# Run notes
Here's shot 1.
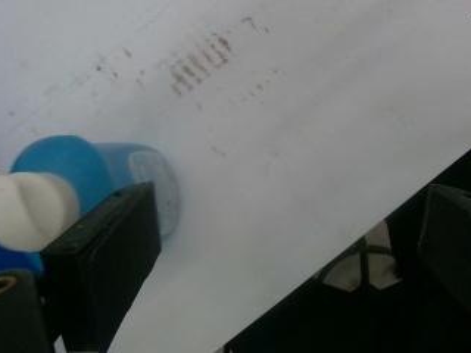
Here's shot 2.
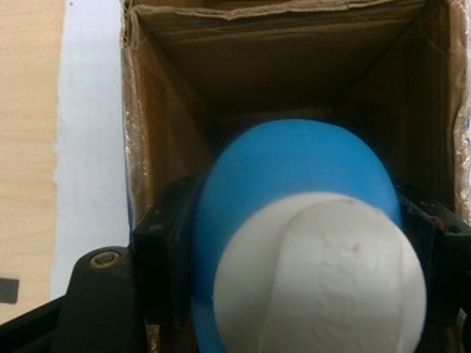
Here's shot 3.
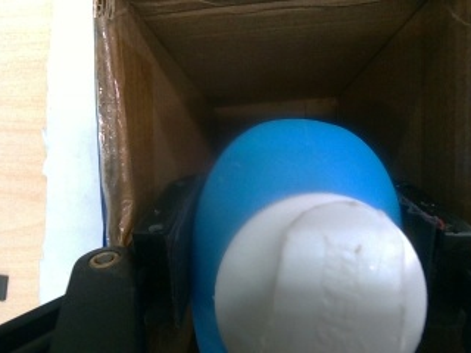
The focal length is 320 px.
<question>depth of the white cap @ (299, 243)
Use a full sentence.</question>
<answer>Looking through the camera, the white cap @ (299, 243) is about 0.056 m away.</answer>
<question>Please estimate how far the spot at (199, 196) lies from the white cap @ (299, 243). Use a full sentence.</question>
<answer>Measured point to point, the spot at (199, 196) and the white cap @ (299, 243) are 0.039 m apart.</answer>
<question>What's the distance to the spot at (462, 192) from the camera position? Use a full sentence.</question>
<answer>The range from the camera to the spot at (462, 192) is 0.069 m.</answer>
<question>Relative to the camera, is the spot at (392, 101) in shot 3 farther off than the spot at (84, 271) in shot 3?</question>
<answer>yes</answer>
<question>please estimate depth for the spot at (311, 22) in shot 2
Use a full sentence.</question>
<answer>The spot at (311, 22) in shot 2 has a depth from the camera of 0.105 m.</answer>
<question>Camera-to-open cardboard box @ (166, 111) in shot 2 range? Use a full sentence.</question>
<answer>From the lens, the open cardboard box @ (166, 111) in shot 2 is about 0.123 m away.</answer>
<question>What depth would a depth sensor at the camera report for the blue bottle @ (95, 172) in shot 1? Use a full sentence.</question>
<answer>The distance from the camera to the blue bottle @ (95, 172) in shot 1 comes out to 0.160 m.</answer>
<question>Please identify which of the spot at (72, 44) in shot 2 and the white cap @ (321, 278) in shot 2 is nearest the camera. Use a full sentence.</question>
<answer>Out of the spot at (72, 44) in shot 2 and the white cap @ (321, 278) in shot 2, closest to the camera is the white cap @ (321, 278) in shot 2.</answer>
